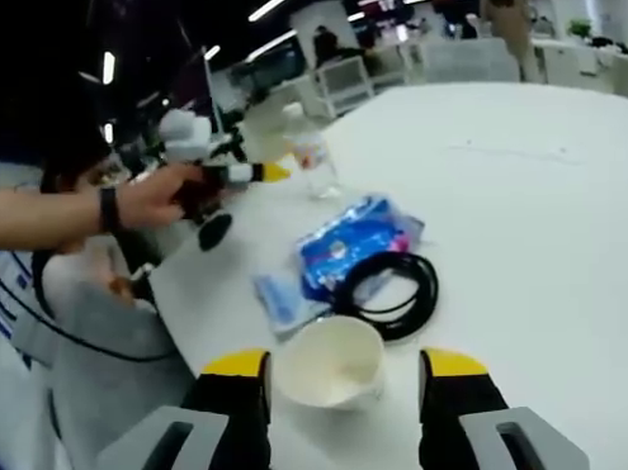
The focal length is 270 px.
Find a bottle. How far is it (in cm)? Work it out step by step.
Position in the image: (305, 138)
Opposite edges: (294, 158), (325, 144)
Apparent span = sqrt((325 - 294)**2 + (158 - 144)**2) = 34 px
Real span ~ 5.8 cm
Distance = focal length * real span / apparent span = 270 * 5.8 / 34 = 46.1 cm
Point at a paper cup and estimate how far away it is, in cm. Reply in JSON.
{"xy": [327, 366], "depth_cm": 22.4}
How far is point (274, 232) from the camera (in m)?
0.457
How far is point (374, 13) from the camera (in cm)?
272.4
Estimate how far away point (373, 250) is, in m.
0.317
